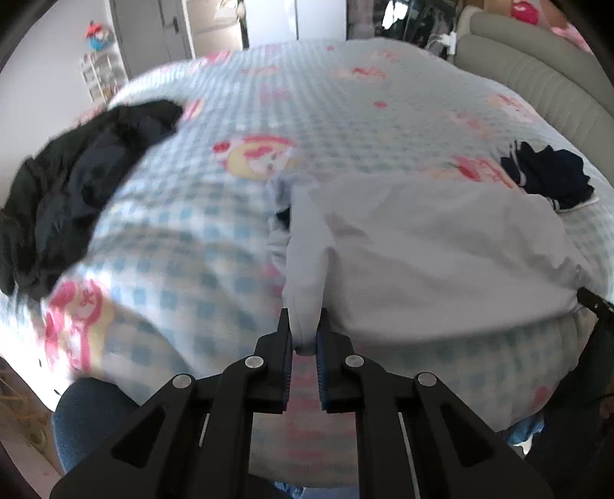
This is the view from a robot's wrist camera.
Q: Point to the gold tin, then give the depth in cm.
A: No gold tin visible.
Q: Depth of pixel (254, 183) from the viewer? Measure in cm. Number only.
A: 27.1
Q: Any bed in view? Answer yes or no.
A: Yes.
